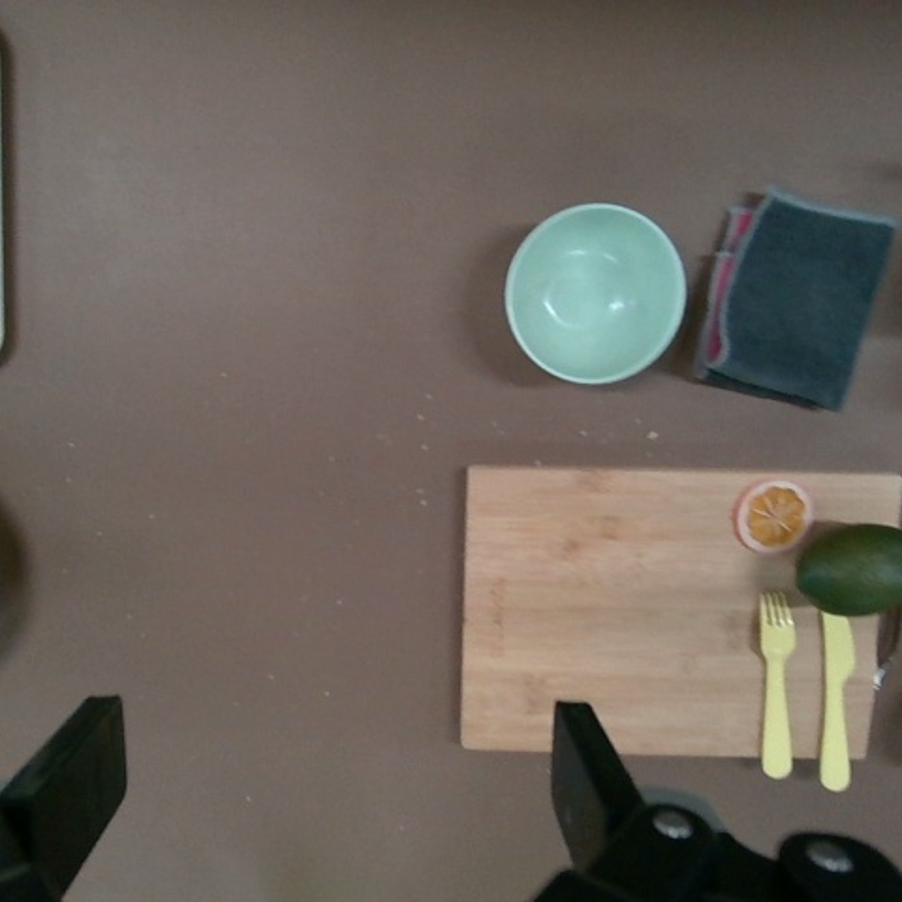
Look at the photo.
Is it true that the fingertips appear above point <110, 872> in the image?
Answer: yes
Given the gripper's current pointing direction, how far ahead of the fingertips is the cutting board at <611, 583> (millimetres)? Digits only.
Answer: 395
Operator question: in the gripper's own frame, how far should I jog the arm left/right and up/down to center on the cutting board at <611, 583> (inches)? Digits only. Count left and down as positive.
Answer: [-7.3, 3.5]
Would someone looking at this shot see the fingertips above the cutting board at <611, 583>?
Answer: no
